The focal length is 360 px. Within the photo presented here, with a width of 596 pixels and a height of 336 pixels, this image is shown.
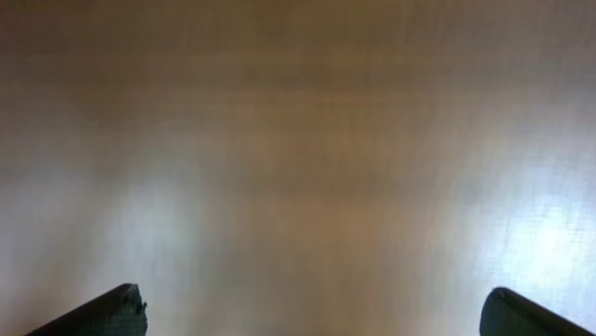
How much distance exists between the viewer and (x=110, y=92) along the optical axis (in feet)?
0.78

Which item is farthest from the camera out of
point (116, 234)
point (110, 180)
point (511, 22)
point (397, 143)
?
point (116, 234)

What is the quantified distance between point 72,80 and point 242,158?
0.12 meters

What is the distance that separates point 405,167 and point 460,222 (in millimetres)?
49

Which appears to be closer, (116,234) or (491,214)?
(491,214)

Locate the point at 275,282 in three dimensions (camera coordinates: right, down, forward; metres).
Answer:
(-0.016, 0.086, 0.272)

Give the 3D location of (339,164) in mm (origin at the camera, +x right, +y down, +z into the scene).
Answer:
(25, -2, 219)

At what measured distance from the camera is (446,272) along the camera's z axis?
0.23 metres

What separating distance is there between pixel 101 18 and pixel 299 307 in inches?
9.23

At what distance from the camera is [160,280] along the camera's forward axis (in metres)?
0.30

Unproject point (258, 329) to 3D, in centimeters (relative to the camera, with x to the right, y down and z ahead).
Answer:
(-3.2, 13.3, 29.8)

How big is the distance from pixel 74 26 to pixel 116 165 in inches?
3.62

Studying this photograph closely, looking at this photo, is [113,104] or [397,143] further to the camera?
[113,104]

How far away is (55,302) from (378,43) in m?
0.37

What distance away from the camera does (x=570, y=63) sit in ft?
0.55

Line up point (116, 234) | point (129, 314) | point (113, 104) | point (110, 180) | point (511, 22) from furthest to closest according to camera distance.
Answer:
point (116, 234) → point (110, 180) → point (113, 104) → point (511, 22) → point (129, 314)

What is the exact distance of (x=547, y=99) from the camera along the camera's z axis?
6.95 inches

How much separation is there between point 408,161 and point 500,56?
71 millimetres

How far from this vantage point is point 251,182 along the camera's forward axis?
240 mm

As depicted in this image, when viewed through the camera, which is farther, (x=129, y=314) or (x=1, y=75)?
(x=1, y=75)

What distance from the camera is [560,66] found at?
0.17 meters

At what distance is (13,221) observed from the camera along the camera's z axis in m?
0.31

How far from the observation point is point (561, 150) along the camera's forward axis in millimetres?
185
